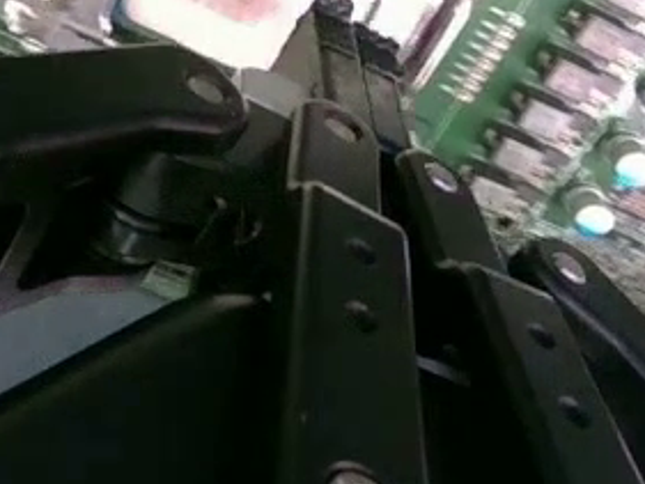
Query: How far is the point at (x=235, y=19) from me, looking through this camera?
Result: The camera is 17.3 centimetres from the point at (x=235, y=19).
Query: How far is the point at (x=455, y=69) away from the point at (x=382, y=411)?
Result: Roughly 12.7 centimetres.
Query: Which is the far one, the point at (x=446, y=21) or the point at (x=212, y=317)?
Result: The point at (x=446, y=21) is the farther one.
Query: Of the point at (x=455, y=69) and the point at (x=529, y=420), which is a longer way from the camera?
Result: The farther one is the point at (x=455, y=69).
